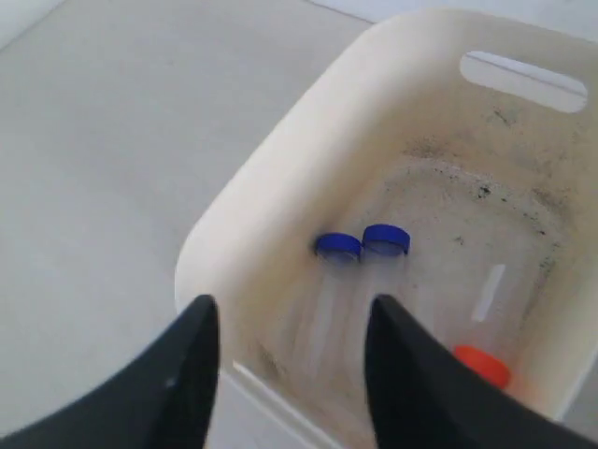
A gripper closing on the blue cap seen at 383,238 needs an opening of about 4 centimeters.
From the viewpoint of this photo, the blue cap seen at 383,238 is 35 centimeters away.
